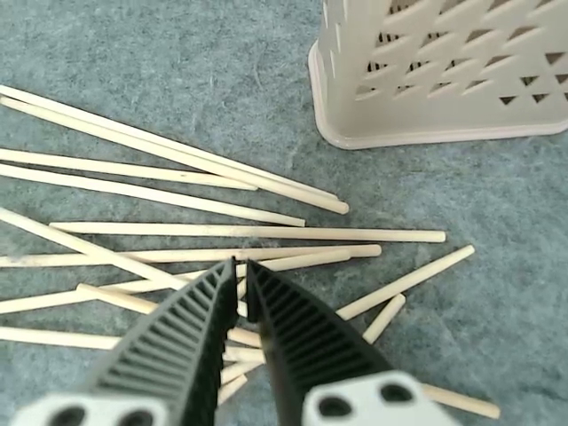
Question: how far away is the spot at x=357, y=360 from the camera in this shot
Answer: 8.7 cm

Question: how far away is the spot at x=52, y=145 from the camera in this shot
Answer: 21.5 cm

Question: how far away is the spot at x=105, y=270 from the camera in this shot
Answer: 19.6 cm

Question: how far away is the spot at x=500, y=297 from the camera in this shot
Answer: 19.5 cm

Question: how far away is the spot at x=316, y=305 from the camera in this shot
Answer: 10.8 cm

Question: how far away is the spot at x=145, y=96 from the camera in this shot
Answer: 22.4 cm

